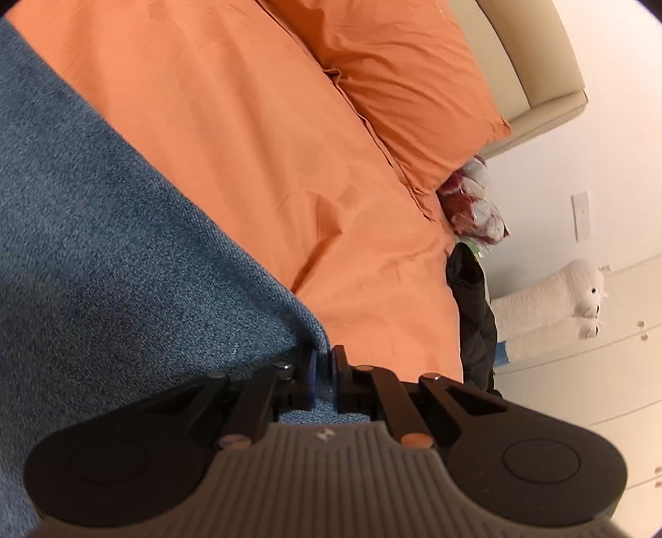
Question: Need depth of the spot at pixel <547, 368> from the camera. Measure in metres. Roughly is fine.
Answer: The depth is 1.34m.

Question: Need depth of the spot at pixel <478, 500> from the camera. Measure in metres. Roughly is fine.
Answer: The depth is 0.04m.

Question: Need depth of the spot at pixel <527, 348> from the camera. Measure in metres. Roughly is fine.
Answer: The depth is 1.20m.

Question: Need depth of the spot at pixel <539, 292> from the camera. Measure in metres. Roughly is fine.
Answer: The depth is 1.01m.

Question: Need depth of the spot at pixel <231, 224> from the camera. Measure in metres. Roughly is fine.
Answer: The depth is 0.22m.

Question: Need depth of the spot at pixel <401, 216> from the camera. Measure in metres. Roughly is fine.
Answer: The depth is 0.47m.

